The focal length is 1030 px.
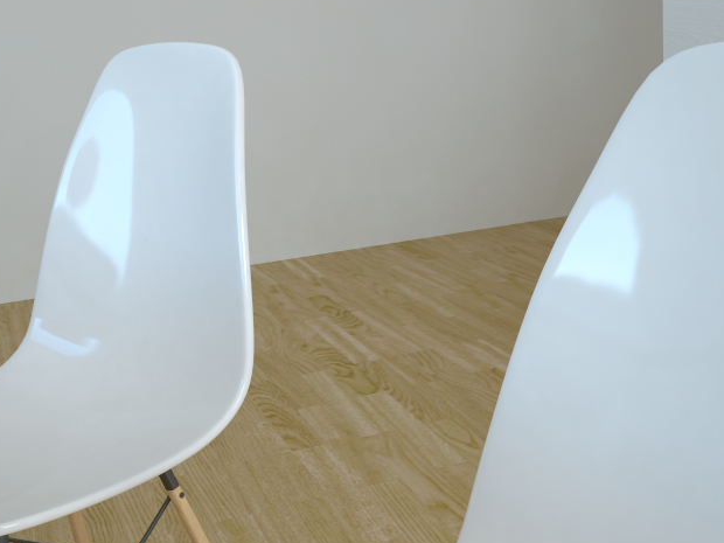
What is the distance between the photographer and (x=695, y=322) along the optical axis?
612 millimetres

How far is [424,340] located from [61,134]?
153 centimetres

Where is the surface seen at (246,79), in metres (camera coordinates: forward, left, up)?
(3.75, 0.42, 0.70)

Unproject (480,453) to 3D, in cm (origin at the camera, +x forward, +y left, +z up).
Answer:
(217, -25, -38)

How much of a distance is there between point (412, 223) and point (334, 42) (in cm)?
78

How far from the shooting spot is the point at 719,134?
60cm

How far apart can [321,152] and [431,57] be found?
573 mm

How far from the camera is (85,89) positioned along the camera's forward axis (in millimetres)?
3561

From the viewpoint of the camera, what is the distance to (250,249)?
3893mm

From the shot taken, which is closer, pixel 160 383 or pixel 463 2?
pixel 160 383

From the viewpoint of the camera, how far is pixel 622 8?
13.9 feet

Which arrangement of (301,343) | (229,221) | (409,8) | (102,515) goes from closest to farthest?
(229,221) → (102,515) → (301,343) → (409,8)

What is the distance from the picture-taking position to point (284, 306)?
131 inches

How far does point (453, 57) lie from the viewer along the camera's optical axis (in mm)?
4014

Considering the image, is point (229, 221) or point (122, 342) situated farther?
point (122, 342)

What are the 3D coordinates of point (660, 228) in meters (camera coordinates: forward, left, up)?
(0.64, -0.19, 0.03)

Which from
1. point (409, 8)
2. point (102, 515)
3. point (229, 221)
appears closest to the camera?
point (229, 221)

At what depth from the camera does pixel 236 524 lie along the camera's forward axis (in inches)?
77.1

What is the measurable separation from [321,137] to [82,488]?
2911 millimetres

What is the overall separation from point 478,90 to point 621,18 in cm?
72

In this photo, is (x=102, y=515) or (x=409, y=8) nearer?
(x=102, y=515)

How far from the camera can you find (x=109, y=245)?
1380mm
